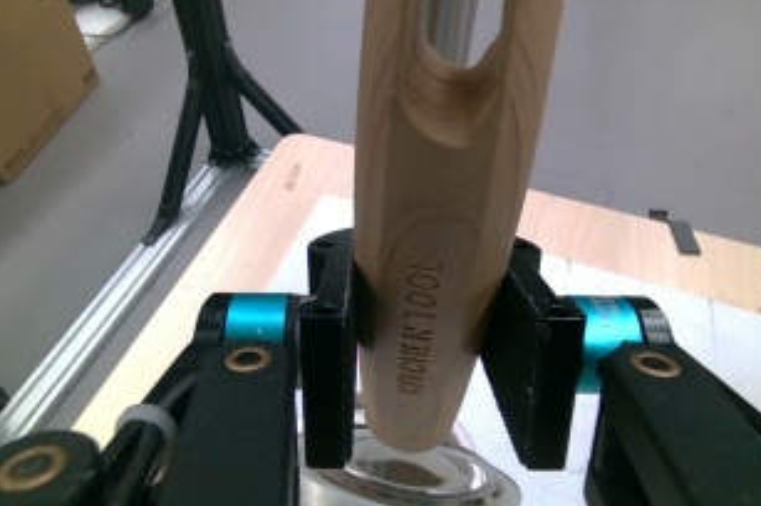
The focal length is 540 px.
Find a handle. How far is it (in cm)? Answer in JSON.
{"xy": [449, 117], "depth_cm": 7.4}
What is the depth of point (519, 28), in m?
0.067
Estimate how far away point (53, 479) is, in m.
0.053
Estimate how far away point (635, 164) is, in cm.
152.0
